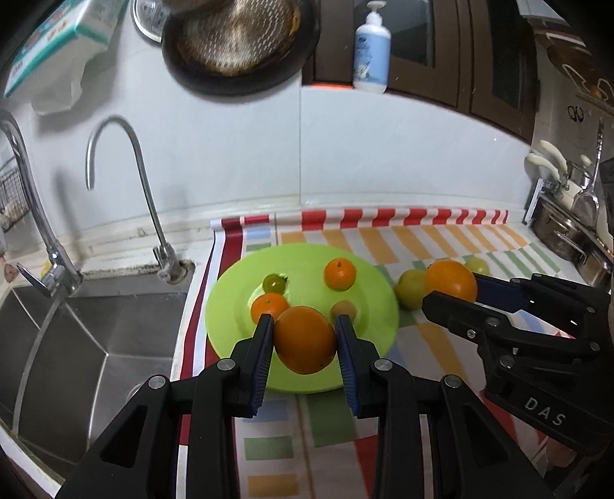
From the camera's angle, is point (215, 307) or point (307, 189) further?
point (307, 189)

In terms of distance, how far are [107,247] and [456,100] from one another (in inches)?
32.90

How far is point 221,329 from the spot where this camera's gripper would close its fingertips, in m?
0.142

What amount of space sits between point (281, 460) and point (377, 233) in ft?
1.260

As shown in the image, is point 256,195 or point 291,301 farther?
point 256,195

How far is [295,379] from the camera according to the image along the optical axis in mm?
195

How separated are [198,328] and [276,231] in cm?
22.5

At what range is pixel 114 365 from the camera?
21.5cm

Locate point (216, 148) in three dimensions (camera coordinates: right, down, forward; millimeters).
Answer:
(-139, -178, 326)

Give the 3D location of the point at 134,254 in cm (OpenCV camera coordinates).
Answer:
(-32.7, -1.2, 37.1)

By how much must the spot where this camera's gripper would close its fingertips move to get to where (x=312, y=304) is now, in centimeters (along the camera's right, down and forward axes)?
(1.0, 1.8, 15.1)

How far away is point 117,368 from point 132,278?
17.7 cm

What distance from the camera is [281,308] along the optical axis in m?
0.239

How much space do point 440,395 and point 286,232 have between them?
376 mm

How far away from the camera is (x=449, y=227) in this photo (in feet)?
1.473

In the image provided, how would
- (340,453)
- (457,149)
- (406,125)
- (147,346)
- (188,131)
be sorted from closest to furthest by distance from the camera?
(340,453) → (147,346) → (188,131) → (406,125) → (457,149)

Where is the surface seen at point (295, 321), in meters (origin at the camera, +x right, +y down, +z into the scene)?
(-0.004, 0.029, 0.110)

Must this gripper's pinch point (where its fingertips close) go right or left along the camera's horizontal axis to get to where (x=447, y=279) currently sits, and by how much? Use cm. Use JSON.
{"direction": "right", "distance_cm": 8.5}

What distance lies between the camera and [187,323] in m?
0.258

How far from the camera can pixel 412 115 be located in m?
0.329

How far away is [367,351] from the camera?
0.291 ft

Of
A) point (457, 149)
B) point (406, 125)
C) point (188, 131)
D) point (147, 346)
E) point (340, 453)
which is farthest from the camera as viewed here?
point (457, 149)

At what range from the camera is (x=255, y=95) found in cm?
28.5

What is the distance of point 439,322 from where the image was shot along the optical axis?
0.384 feet

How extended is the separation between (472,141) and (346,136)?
0.297 metres

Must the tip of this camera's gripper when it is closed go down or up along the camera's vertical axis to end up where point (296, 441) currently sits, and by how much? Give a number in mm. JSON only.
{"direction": "down", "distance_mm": 120}

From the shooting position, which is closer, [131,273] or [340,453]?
[340,453]
